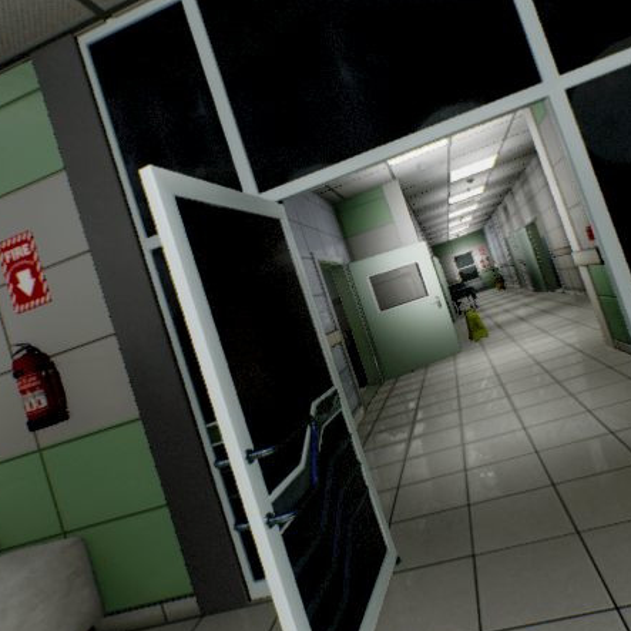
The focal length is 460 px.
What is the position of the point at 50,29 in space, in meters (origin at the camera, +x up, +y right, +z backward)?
(1.58, -1.43, -2.57)

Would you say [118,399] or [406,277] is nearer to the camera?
[118,399]

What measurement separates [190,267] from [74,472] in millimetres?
1942

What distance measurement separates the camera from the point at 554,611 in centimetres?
170

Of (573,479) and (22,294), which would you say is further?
(22,294)

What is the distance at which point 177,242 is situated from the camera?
1560 millimetres

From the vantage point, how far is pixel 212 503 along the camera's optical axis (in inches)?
103

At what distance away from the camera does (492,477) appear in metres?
2.91

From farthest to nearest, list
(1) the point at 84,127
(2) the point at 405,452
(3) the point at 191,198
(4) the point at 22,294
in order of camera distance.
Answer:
(2) the point at 405,452, (4) the point at 22,294, (1) the point at 84,127, (3) the point at 191,198

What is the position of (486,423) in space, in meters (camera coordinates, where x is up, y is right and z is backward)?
(-0.93, 1.52, -3.92)

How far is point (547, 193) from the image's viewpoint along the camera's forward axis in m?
9.44

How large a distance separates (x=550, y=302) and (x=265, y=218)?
981 centimetres

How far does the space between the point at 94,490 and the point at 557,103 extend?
324cm

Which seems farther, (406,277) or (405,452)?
(406,277)

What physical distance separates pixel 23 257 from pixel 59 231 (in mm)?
282

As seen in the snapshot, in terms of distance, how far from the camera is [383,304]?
8.24m

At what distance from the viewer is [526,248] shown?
43.0 ft

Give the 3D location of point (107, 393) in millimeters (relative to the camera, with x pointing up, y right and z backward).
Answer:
(-430, -1161, -2797)

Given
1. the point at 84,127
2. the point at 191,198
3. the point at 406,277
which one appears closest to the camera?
the point at 191,198

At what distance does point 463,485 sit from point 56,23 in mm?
3612

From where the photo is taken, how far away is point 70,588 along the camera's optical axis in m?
2.68

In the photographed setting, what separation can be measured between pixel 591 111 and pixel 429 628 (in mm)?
2375

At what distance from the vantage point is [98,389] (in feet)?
9.22
